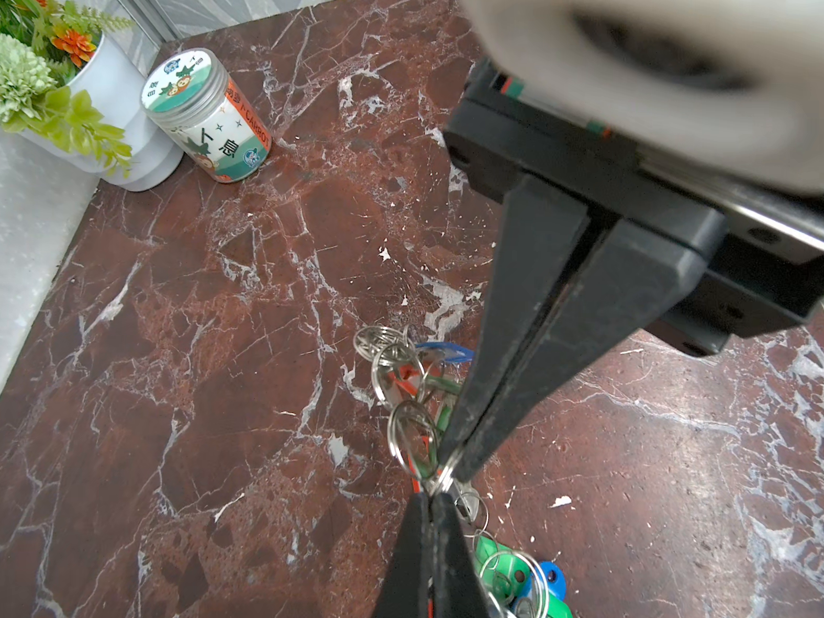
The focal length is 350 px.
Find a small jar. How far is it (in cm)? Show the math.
Position in the image: (195, 103)
Edge pixels: (176, 141), (241, 92)
Apparent span = √((241 - 176)² + (141 - 92)²) = 81 px
Real span ≈ 7.8 cm
Distance = focal length · real span / apparent span = 350 · 7.8 / 81 = 33.7 cm
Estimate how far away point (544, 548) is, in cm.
21.5
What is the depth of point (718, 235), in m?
0.076
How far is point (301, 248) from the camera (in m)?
0.343
